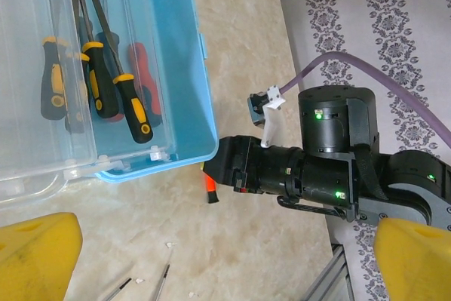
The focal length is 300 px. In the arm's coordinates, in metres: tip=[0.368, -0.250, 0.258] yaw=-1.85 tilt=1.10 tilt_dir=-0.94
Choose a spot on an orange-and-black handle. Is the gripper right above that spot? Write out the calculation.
Orange-and-black handle: at (136, 115)
Spot straight below the gripper: (1, 223)
Error right in the image ~ 0.056 m
Error up in the image ~ 0.089 m
Image right, in the arm's axes = (cos(yaw), sin(yaw)) = (cos(-1.85), sin(-1.85)) = (-0.276, -0.961)
Image up, in the arm's axes = (-sin(yaw), cos(yaw)) = (0.961, -0.276)
Move = error right * image right + error up * image up = 0.056 * (-0.276, -0.961) + 0.089 * (0.961, -0.276) = (0.070, -0.078) m
New position = tip + move = (0.368, -0.250) + (0.070, -0.078) = (0.438, -0.328) m
Length of the move = sqrt(0.070**2 + (-0.078)**2) = 0.105 m
Lined up (within 0.02 m)? 0.105 >= 0.02, so no
